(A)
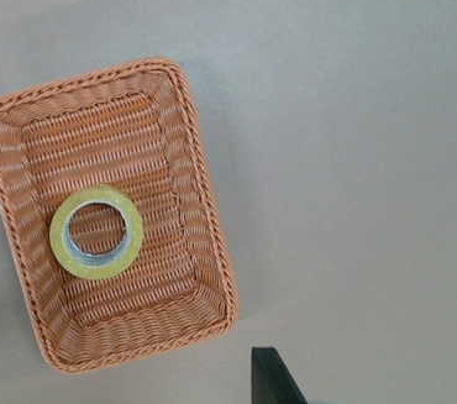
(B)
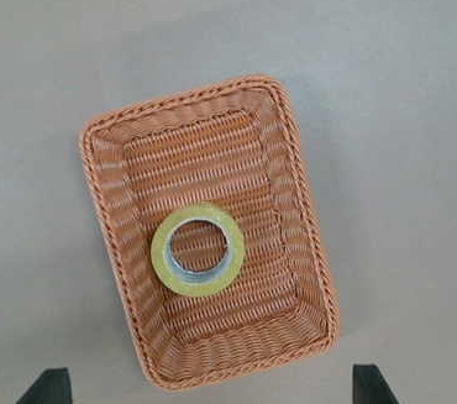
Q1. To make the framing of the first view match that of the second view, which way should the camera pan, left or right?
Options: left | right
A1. left

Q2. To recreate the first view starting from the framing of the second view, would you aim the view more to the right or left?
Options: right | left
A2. right

